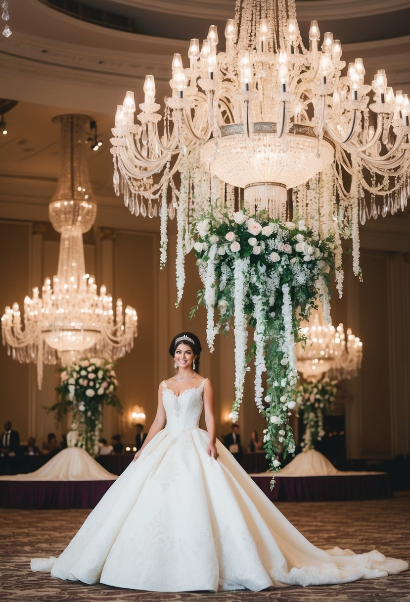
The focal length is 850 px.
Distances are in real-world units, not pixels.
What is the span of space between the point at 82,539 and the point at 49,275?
43.6 ft

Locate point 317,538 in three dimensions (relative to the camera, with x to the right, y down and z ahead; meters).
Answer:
(1.14, 2.41, 8.59)

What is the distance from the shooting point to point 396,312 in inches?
883

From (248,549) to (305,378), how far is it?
10.6m

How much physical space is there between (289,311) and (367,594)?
2109 mm

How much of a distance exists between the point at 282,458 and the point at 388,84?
892 cm

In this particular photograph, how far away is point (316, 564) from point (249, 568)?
0.74 metres

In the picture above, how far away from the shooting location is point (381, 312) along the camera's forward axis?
73.4 feet

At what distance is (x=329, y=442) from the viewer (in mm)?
21594

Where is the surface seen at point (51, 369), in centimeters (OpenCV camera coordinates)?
(-330, 147, 1817)

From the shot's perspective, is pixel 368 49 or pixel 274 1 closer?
pixel 274 1

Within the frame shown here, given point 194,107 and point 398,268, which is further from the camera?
point 398,268

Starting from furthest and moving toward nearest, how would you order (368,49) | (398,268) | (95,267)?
(398,268) → (95,267) → (368,49)

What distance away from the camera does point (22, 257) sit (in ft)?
61.0

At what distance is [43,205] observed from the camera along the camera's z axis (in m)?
18.8

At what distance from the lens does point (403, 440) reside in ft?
71.7

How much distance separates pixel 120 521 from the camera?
570cm

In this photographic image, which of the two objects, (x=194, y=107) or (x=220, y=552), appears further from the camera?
(x=194, y=107)

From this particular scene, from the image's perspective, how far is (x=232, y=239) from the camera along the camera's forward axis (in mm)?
6367

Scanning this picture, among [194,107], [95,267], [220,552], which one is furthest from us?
[95,267]

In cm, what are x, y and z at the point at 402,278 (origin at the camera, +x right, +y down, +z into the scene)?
(529, -59, 2267)

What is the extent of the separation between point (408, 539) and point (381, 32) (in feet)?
23.3

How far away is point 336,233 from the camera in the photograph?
7.24 metres
